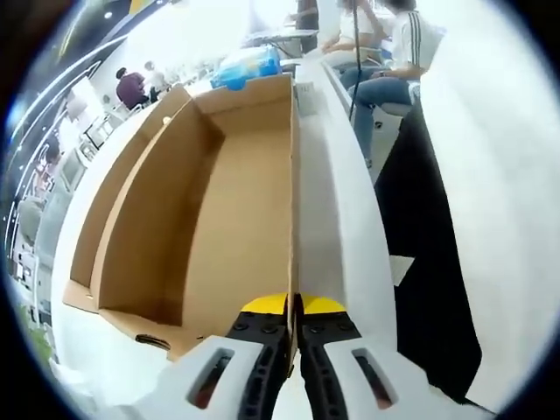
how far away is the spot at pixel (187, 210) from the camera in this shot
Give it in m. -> It's about 0.215 metres away.
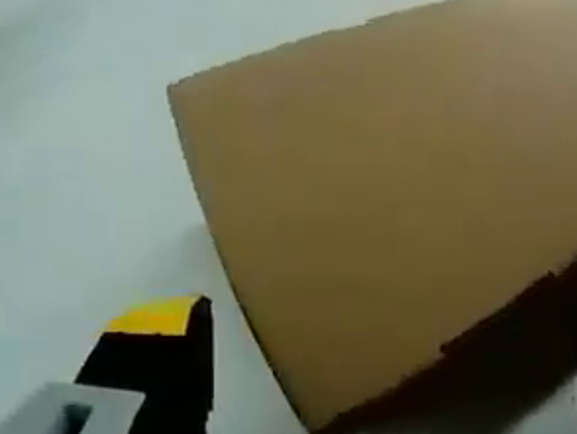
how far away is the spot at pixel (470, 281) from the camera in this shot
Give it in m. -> It's about 0.109 metres away.
